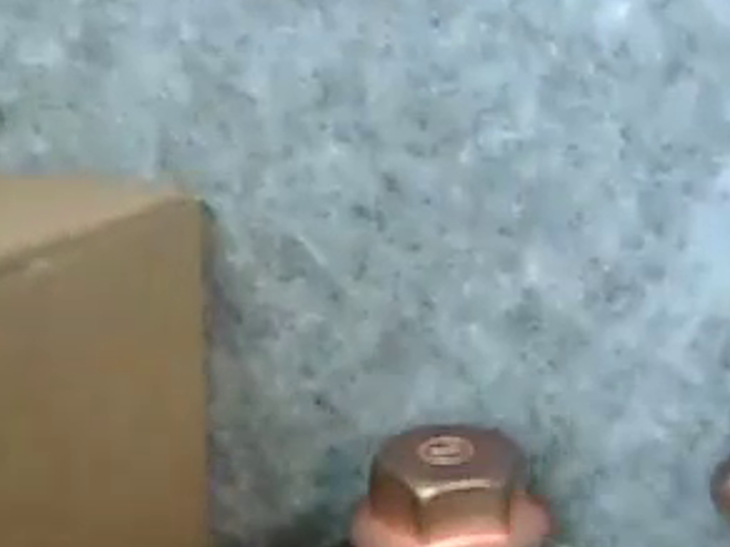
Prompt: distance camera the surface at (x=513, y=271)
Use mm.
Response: 113 millimeters

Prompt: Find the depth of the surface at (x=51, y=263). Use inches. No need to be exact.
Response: 4 inches

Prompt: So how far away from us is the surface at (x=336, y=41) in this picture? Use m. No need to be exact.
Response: 0.11 meters

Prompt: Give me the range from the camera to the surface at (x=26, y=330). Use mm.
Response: 87 millimeters

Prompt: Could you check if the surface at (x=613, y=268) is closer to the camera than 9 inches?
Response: yes

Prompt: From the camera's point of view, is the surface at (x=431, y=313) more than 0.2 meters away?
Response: no

